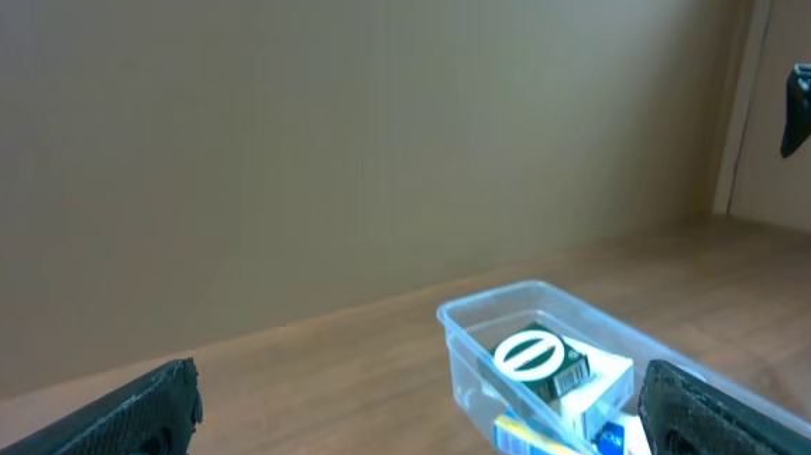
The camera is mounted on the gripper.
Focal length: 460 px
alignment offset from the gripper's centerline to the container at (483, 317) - 0.061 m to the right, then 0.221 m down
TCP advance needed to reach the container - 0.305 m
